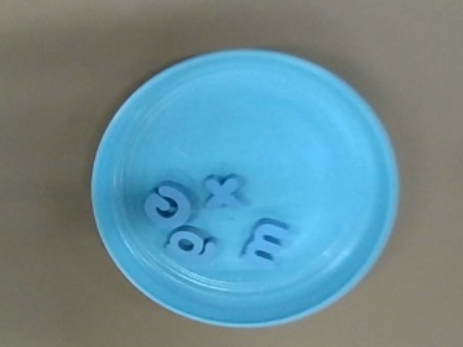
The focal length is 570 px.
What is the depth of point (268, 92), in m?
0.35
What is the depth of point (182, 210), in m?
0.38
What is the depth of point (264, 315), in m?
0.41
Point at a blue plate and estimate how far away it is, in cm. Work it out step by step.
Pixel: (246, 176)
Opposite edges: (93, 188), (397, 188)
Apparent size = 397 - 93 = 304 px
Physical size ~ 19.5 cm
Distance from the camera = focal length * physical size / apparent size = 570 * 19.5 / 304 = 36.6 cm
